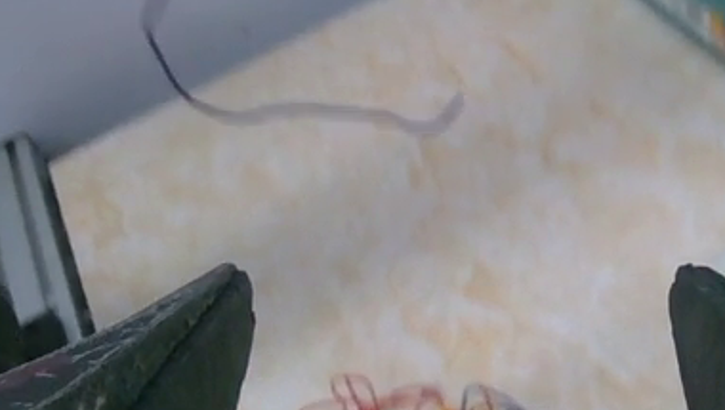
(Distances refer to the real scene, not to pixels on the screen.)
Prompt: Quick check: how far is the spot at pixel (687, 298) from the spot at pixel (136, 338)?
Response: About 8.8 centimeters, straight-line.

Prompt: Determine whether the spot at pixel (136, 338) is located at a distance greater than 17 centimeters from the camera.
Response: No

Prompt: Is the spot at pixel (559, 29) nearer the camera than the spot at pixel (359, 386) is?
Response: No

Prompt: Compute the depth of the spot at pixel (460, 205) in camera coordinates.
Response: It's roughly 58.9 centimeters from the lens.

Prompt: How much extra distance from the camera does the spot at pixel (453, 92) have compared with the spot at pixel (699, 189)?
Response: by 12.1 centimeters

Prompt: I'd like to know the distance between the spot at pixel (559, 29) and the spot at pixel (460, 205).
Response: The distance is about 19.0 centimeters.

